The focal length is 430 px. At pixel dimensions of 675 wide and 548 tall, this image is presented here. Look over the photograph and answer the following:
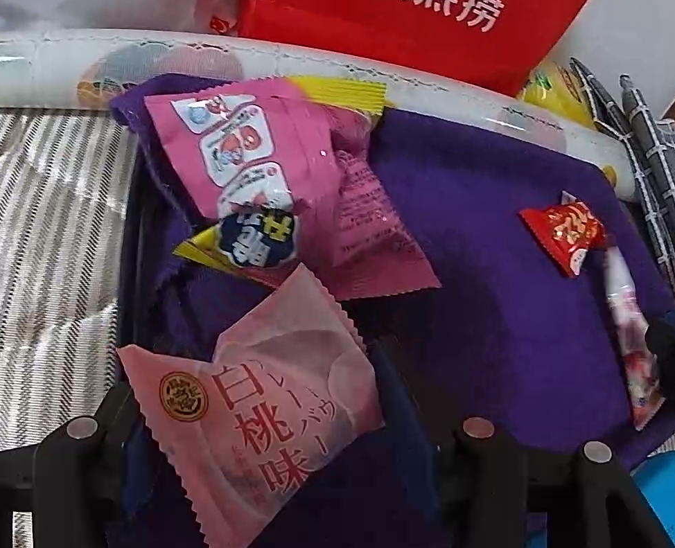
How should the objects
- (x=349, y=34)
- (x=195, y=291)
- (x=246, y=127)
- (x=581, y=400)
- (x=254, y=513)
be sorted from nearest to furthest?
(x=254, y=513)
(x=246, y=127)
(x=195, y=291)
(x=581, y=400)
(x=349, y=34)

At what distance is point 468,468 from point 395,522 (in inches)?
3.44

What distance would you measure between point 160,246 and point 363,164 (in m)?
0.08

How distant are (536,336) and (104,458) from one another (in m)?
0.21

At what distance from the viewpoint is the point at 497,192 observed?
26.0 cm

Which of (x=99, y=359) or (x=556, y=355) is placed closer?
(x=99, y=359)

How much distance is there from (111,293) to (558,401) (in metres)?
0.22

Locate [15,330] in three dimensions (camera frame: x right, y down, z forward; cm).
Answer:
(-11.8, 2.4, 12.5)

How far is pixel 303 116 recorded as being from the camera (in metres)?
0.14

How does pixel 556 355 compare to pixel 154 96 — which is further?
pixel 556 355

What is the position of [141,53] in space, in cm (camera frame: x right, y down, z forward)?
(-8.9, -10.3, 16.4)

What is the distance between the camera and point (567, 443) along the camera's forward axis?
7.30 inches

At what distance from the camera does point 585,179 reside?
0.29 m

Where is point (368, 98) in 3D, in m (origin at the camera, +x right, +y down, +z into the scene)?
(0.015, -0.077, 0.176)

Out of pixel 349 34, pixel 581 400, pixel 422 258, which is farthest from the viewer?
pixel 349 34

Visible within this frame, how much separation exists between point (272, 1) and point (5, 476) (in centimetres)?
26.1

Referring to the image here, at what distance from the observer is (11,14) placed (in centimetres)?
13.8

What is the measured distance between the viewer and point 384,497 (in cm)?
14.2

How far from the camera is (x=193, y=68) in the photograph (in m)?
0.17

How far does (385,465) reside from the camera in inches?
5.83

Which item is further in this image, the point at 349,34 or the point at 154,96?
the point at 349,34

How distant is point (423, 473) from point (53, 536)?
0.06 m

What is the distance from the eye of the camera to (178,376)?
0.267 feet
